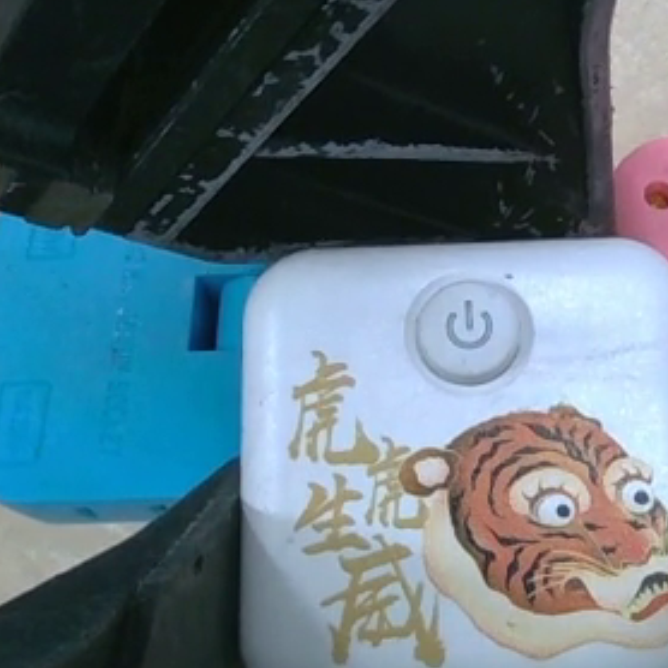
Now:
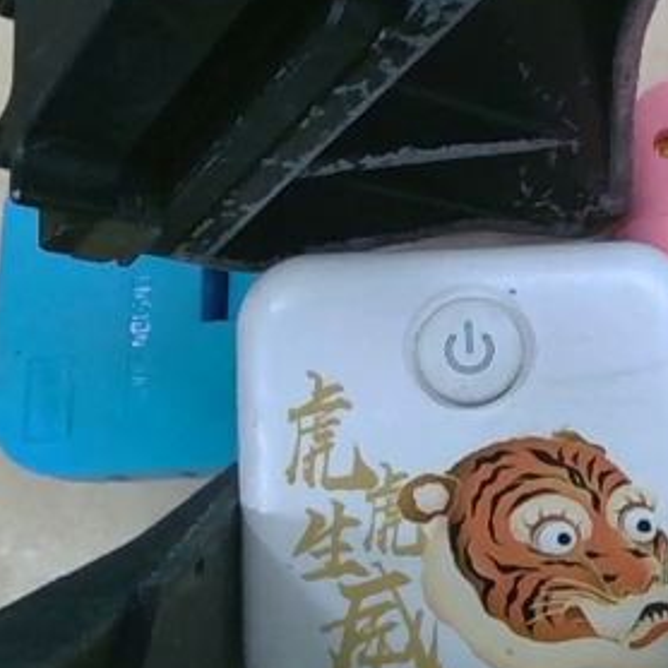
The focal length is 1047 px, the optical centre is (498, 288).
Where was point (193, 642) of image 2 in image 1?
on the gripper
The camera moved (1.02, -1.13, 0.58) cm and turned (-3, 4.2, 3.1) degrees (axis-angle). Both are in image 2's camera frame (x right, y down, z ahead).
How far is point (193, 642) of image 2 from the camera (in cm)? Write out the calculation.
Match in image 1: it moves with the camera, so can't triangulate
Estimated depth ≈ 9.8 cm
